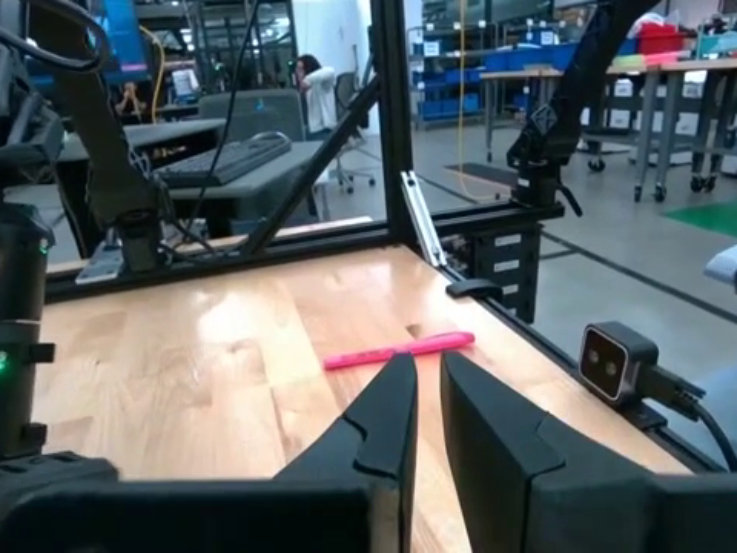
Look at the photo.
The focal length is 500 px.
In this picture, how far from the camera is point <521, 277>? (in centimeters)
approximately 80.8 cm

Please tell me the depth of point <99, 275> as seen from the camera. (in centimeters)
approximately 65.6 cm

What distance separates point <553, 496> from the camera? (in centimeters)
approximately 5.3 cm

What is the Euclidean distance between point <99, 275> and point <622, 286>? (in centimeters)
approximately 228.5 cm

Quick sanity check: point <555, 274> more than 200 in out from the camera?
no

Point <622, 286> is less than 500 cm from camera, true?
yes

